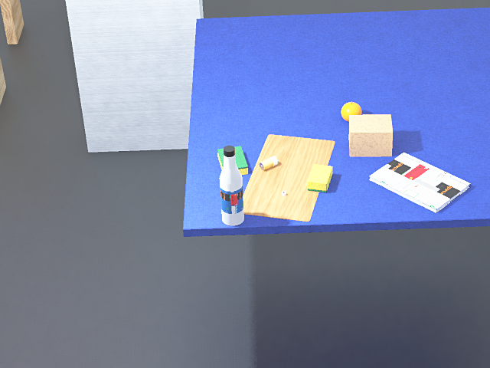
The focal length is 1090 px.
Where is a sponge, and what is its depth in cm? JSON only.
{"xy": [319, 178], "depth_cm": 304.9}
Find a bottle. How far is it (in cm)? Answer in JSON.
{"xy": [231, 189], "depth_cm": 287.5}
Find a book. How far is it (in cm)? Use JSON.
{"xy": [419, 182], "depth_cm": 305.0}
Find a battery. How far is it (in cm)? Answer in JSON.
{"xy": [268, 163], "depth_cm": 313.9}
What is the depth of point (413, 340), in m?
3.600
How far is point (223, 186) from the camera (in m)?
2.879
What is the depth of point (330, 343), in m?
3.600
